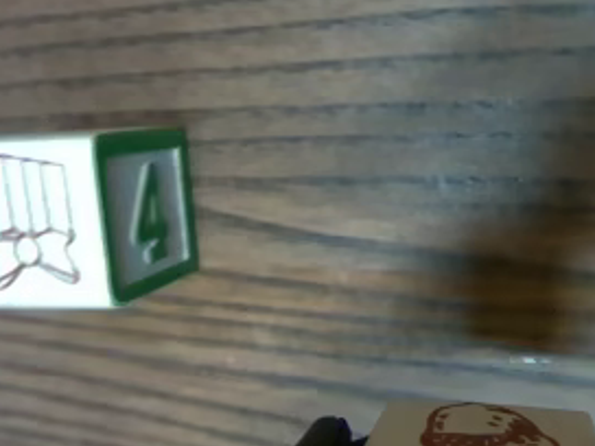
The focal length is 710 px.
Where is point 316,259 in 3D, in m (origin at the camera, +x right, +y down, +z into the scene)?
(0.004, 0.007, 0.145)

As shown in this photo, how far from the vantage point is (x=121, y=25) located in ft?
0.499

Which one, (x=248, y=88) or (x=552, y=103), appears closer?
(x=552, y=103)

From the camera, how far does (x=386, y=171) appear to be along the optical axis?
0.136 metres

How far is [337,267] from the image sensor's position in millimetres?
144

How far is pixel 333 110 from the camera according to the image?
138 millimetres

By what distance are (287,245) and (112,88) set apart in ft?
0.158

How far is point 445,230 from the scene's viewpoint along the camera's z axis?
0.134 meters

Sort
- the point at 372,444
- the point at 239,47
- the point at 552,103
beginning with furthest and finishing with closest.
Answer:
the point at 239,47
the point at 552,103
the point at 372,444

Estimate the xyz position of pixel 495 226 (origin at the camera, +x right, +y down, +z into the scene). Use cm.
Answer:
(3.7, 0.1, 13.0)

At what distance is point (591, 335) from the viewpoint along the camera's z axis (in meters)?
0.126

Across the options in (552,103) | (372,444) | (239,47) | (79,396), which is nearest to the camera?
(372,444)

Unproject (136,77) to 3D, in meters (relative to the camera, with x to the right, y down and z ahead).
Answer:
(-0.031, -0.029, 0.153)

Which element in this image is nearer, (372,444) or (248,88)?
(372,444)

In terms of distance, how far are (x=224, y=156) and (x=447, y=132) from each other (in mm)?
46

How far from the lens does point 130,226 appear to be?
133 mm

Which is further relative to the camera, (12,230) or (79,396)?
(79,396)

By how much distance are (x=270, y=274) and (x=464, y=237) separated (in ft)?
0.134

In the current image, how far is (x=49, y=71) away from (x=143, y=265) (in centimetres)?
5.1

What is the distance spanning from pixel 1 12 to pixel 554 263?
12.4 centimetres

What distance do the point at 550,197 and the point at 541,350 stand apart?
0.098 feet

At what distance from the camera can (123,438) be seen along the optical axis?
17.0 cm

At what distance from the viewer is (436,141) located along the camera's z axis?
0.132 m
